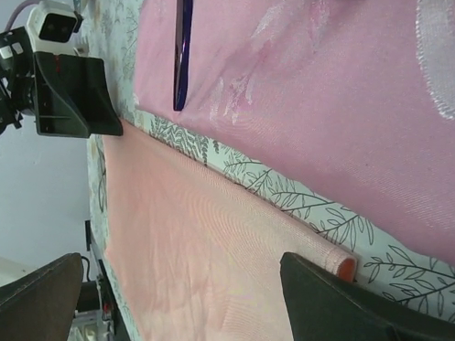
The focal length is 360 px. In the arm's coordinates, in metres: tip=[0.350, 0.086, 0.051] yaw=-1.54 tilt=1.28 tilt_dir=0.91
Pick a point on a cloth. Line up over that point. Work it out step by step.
Cloth: pixel (197, 247)
Spot straight below the gripper: (270, 249)
Error right in the image ≈ -0.088 m
Error up in the image ≈ -0.024 m
Image right, in the arm's axes = (cos(yaw), sin(yaw)) = (cos(-1.54), sin(-1.54)) = (0.031, -1.000)
Image up, in the arm's axes = (-sin(yaw), cos(yaw)) = (1.000, 0.031)
Move = error right × image right + error up × image up = -0.088 × (0.031, -1.000) + (-0.024) × (1.000, 0.031) = (-0.027, 0.087) m
Target = tip + move = (0.350, 0.086) + (-0.027, 0.087) = (0.323, 0.173) m
Length of the move = √((-0.027)² + 0.087²) = 0.091 m
Already lined up (within 0.02 m)? 0.091 ≥ 0.02, so no
